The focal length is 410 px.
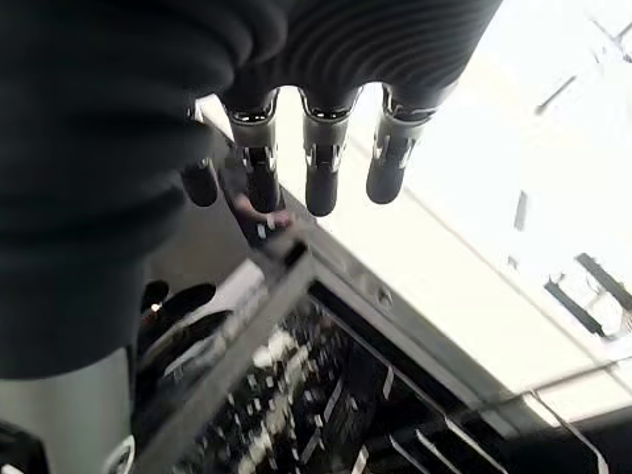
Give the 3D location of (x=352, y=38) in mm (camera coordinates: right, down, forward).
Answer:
(6, -34, 77)

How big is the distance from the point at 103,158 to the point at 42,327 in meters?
0.031

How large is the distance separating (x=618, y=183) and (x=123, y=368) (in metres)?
0.505

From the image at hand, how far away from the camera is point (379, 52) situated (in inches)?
3.22

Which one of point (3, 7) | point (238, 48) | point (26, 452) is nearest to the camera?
point (3, 7)

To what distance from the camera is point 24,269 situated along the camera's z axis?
54 millimetres

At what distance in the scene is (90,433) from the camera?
0.285 ft

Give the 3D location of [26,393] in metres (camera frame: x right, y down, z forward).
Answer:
(-0.053, 0.028, 0.071)

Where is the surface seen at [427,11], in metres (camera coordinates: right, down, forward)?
(0.018, -0.036, 0.072)

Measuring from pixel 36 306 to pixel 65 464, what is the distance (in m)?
0.056

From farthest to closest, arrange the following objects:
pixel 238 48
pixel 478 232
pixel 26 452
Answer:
pixel 478 232 > pixel 26 452 > pixel 238 48

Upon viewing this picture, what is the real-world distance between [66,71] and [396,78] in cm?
6.6

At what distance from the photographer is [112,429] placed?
0.305 feet

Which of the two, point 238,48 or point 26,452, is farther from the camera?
point 26,452

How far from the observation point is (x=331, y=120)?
0.426 ft

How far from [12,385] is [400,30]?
9.2cm

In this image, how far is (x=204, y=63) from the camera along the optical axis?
5.4cm

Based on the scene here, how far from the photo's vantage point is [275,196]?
169 millimetres

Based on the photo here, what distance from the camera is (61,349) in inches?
2.56

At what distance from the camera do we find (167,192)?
66 mm

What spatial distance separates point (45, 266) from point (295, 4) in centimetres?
5.2

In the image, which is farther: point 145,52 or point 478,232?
point 478,232

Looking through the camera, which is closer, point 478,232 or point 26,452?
point 26,452
